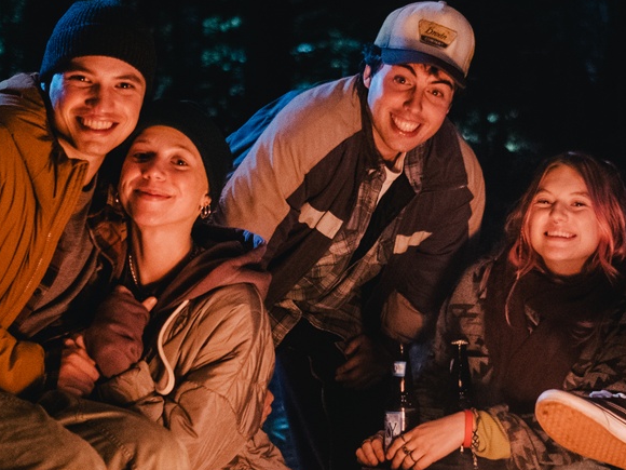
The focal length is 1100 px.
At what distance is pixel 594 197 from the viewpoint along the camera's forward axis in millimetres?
4157

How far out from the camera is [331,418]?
4871 millimetres

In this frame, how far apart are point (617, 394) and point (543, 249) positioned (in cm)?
74

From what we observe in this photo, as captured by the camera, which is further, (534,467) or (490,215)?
(490,215)

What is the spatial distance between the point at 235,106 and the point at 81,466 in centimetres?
885

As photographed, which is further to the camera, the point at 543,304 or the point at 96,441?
the point at 543,304

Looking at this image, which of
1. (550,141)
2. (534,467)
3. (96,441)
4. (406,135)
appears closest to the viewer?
(96,441)

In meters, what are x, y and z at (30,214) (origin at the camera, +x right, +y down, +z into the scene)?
(-0.89, -0.06, 3.63)

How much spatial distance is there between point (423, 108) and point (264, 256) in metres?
0.95

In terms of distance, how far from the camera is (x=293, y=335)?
503 cm

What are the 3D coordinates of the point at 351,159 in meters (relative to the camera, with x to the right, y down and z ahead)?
(0.17, -0.32, 4.70)

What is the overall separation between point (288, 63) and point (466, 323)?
598 centimetres

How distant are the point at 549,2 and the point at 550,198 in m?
6.61

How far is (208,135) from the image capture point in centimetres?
398

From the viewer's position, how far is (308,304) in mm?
4925

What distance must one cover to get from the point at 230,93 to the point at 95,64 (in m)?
8.04

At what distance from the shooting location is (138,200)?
3.86m

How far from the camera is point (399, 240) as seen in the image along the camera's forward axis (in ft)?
16.0

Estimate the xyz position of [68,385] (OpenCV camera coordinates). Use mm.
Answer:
(-770, 479, 3573)

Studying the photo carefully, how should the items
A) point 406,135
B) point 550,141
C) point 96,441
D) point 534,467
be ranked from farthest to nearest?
point 550,141 → point 406,135 → point 534,467 → point 96,441

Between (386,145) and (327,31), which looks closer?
(386,145)

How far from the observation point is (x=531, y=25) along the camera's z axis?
1038 centimetres

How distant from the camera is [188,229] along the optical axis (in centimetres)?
396
